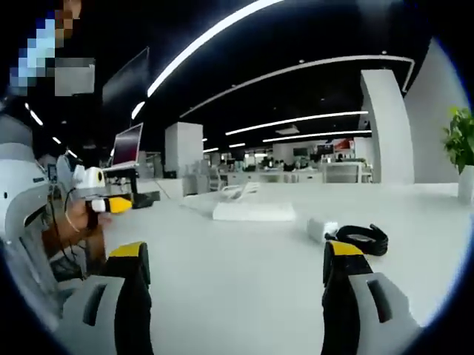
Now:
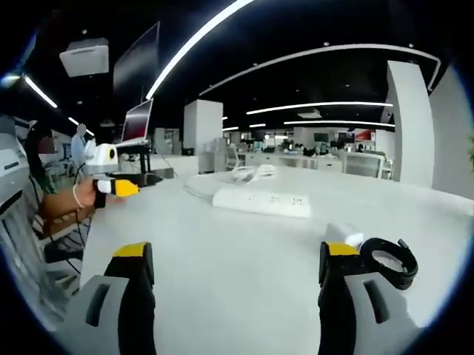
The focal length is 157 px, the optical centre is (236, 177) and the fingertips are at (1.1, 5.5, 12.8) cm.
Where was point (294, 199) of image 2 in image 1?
[280, 206]
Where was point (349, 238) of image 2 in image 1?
[326, 227]
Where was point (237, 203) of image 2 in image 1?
[230, 214]
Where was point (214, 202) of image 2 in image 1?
[209, 216]
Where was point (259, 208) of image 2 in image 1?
[252, 216]
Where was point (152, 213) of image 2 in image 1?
[149, 229]
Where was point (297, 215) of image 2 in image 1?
[283, 218]
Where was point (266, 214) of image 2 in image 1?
[256, 221]
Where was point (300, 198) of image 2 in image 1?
[284, 205]
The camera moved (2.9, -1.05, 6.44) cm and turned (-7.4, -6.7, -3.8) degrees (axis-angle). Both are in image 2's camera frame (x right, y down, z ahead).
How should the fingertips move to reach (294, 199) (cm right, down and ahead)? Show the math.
Match in image 1: (280, 206)
Lens distortion: small
With the camera's turn undone = (280, 206) rotated by (7.4, 6.7, 3.8) degrees = (298, 190)
Disparity in y = 190 − 199 = -9 px, too small to triangulate
Depth by eye ≈ 30.0 cm
Right of the camera ≈ 11.8 cm
Down from the camera ≈ 4.5 cm
Offset = (right, down, depth) − fingertips = (11.8, 4.5, 30.0) − (1.1, 5.5, 12.8) = (10.7, -1.0, 17.2) cm
Between the fingers? no
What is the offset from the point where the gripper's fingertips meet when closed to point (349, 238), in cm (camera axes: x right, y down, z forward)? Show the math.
Match in image 1: (326, 227)
Lens distortion: too large to triangulate
Depth by eye ≈ 13.7 cm
Right of the camera ≈ 13.1 cm
Down from the camera ≈ 7.1 cm
Offset = (right, down, depth) − fingertips = (13.1, 7.1, 13.7) − (1.1, 5.5, 12.8) = (12.0, 1.6, 0.9) cm
Between the fingers? no
